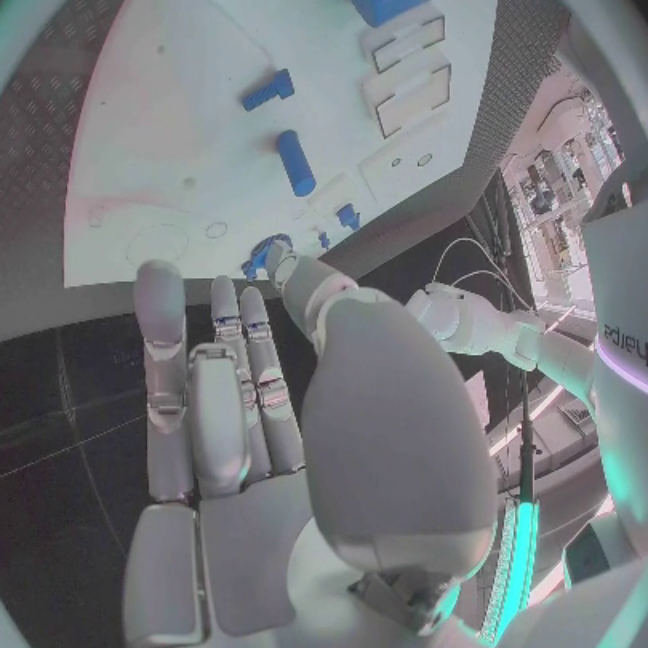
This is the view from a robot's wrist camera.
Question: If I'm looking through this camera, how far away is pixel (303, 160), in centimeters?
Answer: I'd say 13.7 cm.

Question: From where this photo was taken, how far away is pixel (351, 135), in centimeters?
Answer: I'd estimate 17.1 cm.

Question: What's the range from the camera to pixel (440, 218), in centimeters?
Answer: 51.2 cm or so.

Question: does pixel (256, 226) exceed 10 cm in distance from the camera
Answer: yes

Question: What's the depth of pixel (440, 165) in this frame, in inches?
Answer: Somewhere near 10.6 in.

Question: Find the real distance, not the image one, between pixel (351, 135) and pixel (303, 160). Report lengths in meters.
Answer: Estimated: 0.070 m.

